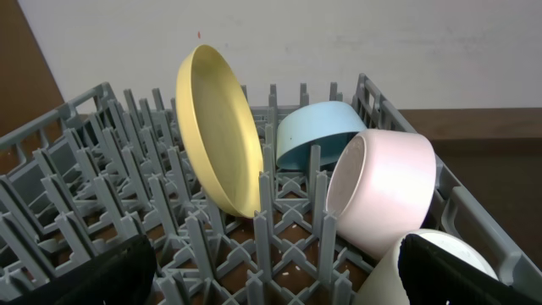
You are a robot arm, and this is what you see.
The along-axis distance from the fingertips to the yellow plate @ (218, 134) works out to 223 mm.
The horizontal offset in the image from the tool tip to the light-blue bowl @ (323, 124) is 54 mm to the right.
Measured from the camera, the light-blue bowl is 299 mm away.
The TCP must translate sideways to align with the yellow plate, by 62 mm to the left.
